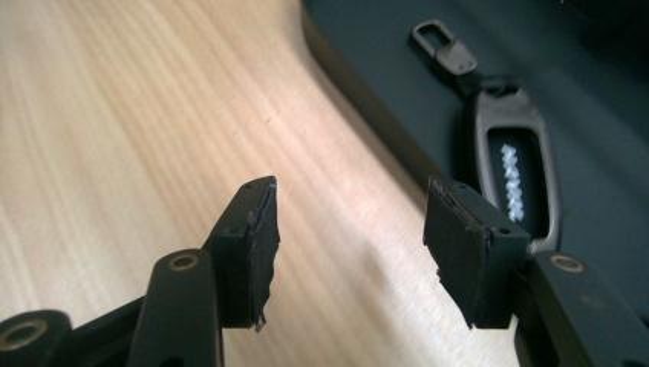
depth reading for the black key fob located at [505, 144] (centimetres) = 15.5
